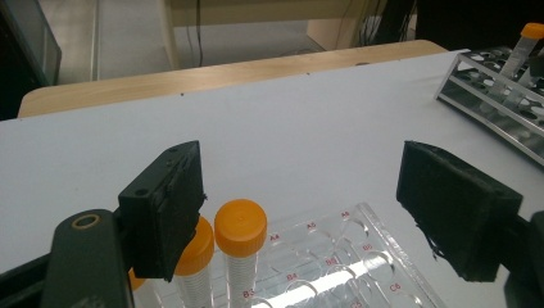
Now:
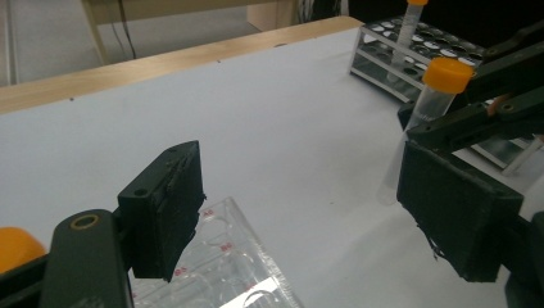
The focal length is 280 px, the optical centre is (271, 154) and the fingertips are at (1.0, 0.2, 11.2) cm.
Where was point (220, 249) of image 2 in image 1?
[363, 249]
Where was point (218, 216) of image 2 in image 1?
[354, 218]
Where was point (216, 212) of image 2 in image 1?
[351, 214]
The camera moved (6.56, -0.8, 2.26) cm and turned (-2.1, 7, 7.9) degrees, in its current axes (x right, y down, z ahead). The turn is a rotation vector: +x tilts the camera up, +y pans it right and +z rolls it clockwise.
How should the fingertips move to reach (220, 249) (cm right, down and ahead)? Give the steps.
Match in image 1: (363, 249)
Lens distortion: small
With the camera's turn undone = (363, 249) rotated by (2.1, -7, -7.9) degrees = (337, 224)
Disparity in x = 337 − 220 = 117 px
Pixels from centre = 337 − 271 = 66 px
Depth = (focal length × move right − pixels from centre × move ahead) / disparity = (280 × 6.56 − 66 × 2.26) / 117 = (1836.8 − 149.16) / 117 = 1687.64 / 117 = 14.4 cm
Right of the camera = (x − centre x) × depth / focal length = (220 − 271) × 14.4 / 280 = -2.6 cm
Down from the camera = (y − centre y) × depth / focal length = (249 − 154) × 14.4 / 280 = 4.9 cm
From the fingertips = (right, down, depth) − fingertips = (-2.6, 4.9, 14.4) − (1.0, 0.2, 11.2) = (-3.6, 4.7, 3.2) cm
Is that point where the fingertips would close? no
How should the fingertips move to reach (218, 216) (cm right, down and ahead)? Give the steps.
Match in image 1: (354, 218)
Lens distortion: small
With the camera's turn undone = (354, 218) rotated by (2.1, -7, -7.9) degrees = (325, 196)
Disparity in x = 325 − 218 = 107 px
Pixels from centre = 325 − 271 = 54 px
Depth = (focal length × move right − pixels from centre × move ahead) / disparity = (280 × 6.56 − 54 × 2.26) / 107 = (1836.8 − 122.04) / 107 = 1714.76 / 107 = 16.0 cm
Right of the camera = (x − centre x) × depth / focal length = (218 − 271) × 16.0 / 280 = -3.0 cm
Down from the camera = (y − centre y) × depth / focal length = (216 − 154) × 16.0 / 280 = 3.5 cm
From the fingertips = (right, down, depth) − fingertips = (-3.0, 3.5, 16.0) − (1.0, 0.2, 11.2) = (-4.0, 3.3, 4.8) cm
Is that point where the fingertips would close? no
